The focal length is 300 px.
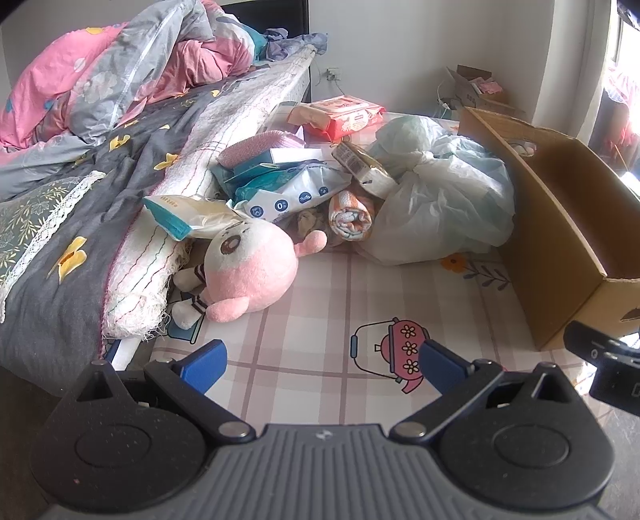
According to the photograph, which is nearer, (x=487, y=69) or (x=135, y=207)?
(x=135, y=207)

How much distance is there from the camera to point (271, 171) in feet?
1.12

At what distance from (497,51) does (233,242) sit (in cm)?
224.7

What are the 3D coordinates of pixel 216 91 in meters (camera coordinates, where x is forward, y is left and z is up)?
(0.721, 0.315, 0.537)

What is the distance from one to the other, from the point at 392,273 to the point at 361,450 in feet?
0.92

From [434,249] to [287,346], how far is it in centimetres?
18.4

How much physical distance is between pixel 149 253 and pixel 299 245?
0.15m

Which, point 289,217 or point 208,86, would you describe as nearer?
point 289,217

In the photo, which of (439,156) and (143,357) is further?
(439,156)

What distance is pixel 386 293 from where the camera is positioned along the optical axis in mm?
303

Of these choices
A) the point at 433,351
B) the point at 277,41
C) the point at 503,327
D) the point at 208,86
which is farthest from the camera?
the point at 277,41

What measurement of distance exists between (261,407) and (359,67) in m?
2.08

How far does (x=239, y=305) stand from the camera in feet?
0.77

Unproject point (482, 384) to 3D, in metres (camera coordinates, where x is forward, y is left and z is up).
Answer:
(0.076, -0.048, -0.034)

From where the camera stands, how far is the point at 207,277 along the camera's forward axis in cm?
25.1

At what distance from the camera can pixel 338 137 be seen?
0.54m

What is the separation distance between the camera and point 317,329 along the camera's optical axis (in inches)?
10.91

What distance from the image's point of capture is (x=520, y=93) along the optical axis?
1.27m

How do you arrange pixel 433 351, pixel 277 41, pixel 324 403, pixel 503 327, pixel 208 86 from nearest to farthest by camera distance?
1. pixel 433 351
2. pixel 324 403
3. pixel 503 327
4. pixel 208 86
5. pixel 277 41

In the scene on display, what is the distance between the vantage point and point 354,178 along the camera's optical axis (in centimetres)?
31.8

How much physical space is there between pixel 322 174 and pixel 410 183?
0.10m

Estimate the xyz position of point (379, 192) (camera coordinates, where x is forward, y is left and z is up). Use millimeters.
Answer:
(312, -61, 87)

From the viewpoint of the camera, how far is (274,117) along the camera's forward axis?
618mm
